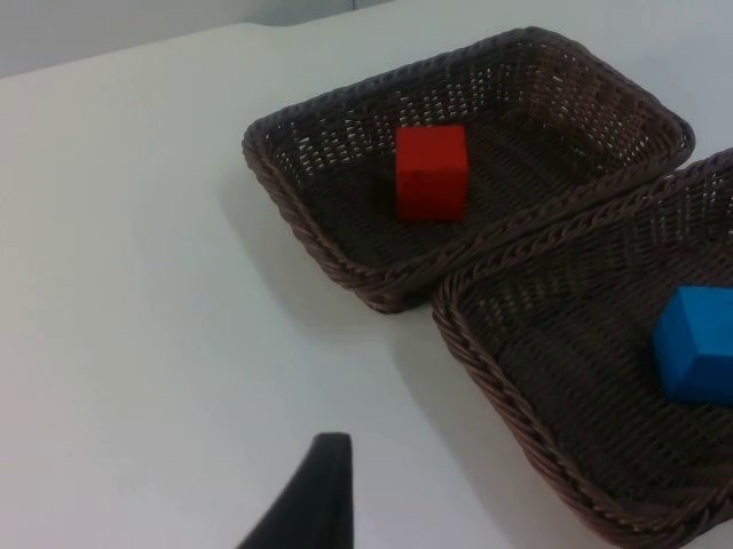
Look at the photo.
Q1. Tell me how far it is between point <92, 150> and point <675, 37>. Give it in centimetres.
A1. Approximately 56.7 centimetres.

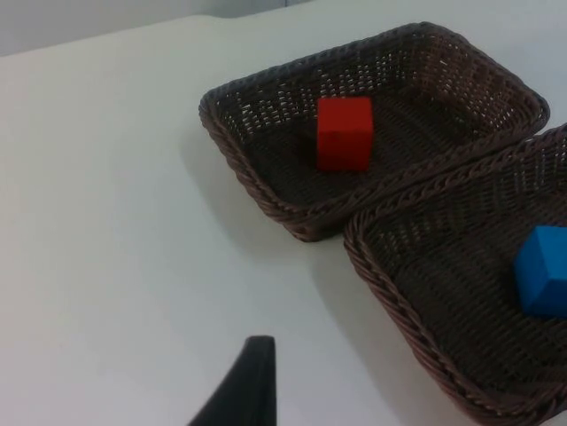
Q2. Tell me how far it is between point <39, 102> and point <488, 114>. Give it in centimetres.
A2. Approximately 48.7 centimetres.

